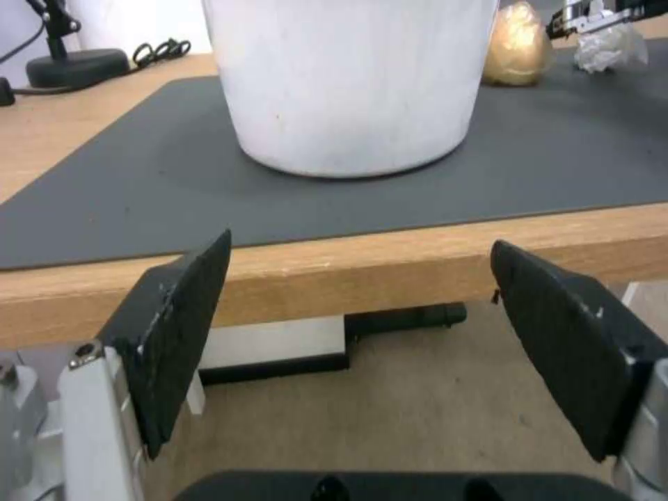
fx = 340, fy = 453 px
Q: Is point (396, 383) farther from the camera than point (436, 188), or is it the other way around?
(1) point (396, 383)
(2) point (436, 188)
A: 1
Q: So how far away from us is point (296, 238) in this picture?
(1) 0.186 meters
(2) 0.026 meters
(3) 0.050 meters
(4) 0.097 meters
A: 1
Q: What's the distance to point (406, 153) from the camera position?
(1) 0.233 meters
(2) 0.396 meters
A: 1
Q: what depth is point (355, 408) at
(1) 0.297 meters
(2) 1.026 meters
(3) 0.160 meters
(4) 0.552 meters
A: 2
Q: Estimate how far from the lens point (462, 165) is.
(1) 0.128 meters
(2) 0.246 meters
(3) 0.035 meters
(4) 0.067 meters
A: 2
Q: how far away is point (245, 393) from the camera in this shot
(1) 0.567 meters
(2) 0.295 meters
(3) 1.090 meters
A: 3
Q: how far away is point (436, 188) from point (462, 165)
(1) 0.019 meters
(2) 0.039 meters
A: 2
